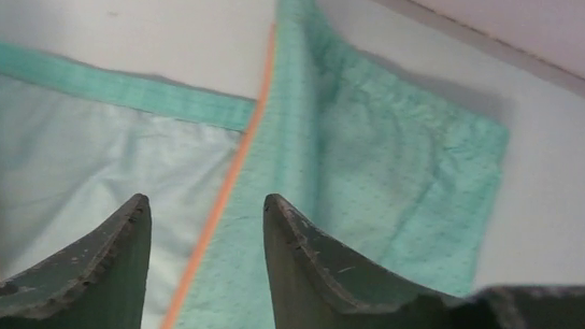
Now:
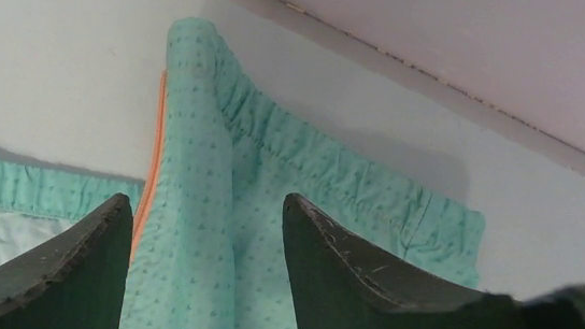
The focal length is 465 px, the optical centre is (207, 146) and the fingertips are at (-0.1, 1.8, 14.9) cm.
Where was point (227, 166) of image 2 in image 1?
[314, 92]
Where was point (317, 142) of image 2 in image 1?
[380, 74]
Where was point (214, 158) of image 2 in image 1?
[304, 89]
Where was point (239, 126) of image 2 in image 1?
[324, 64]
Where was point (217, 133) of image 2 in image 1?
[307, 72]
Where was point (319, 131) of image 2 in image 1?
[383, 67]
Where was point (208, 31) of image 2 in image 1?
out of view
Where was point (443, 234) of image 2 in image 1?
[473, 140]
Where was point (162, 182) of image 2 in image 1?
[267, 104]
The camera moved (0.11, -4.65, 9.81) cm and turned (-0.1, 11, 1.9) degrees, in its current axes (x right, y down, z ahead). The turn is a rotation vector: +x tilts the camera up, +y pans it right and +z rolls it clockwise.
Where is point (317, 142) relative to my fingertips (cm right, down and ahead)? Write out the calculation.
Same point in image 1: (380, 74)
Lens distortion: small
Without the rotation = (380, 74) rotated by (0.1, -11, -1.9) degrees = (282, 73)
Shift in y = 73 - 142 = -69 px
Pixels from centre = 73 - 146 = -73 px
Depth = (focal length * move down - pixels from centre * move ahead) / shift = (465 * (-4.65) - (-73) * 9.81) / (-69) = (-2162.25 - (-716.13)) / (-69) = -1446.12 / (-69) = 21.0 cm
Right of the camera = (x - centre x) * depth / focal length = (317 - 207) * 21.0 / 465 = 5.0 cm
Down from the camera = (y - centre y) * depth / focal length = (142 - 146) * 21.0 / 465 = -0.2 cm
Offset = (right, down, depth) - fingertips = (5.0, -0.2, 21.0) - (-0.1, 1.8, 14.9) = (5.1, -2.0, 6.1) cm
Between the fingers? no
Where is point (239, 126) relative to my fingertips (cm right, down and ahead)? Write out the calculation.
Same point in image 1: (324, 64)
Lens distortion: small
Without the rotation = (324, 64) rotated by (0.1, -11, -1.9) degrees = (230, 63)
Shift in y = 63 - 126 = -63 px
Pixels from centre = 63 - 146 = -83 px
Depth = (focal length * move down - pixels from centre * move ahead) / shift = (465 * (-4.65) - (-83) * 9.81) / (-63) = (-2162.25 - (-814.23)) / (-63) = -1348.02 / (-63) = 21.4 cm
Right of the camera = (x - centre x) * depth / focal length = (239 - 207) * 21.4 / 465 = 1.5 cm
Down from the camera = (y - centre y) * depth / focal length = (126 - 146) * 21.4 / 465 = -0.9 cm
Offset = (right, down, depth) - fingertips = (1.5, -0.9, 21.4) - (-0.1, 1.8, 14.9) = (1.6, -2.7, 6.5) cm
Between the fingers? no
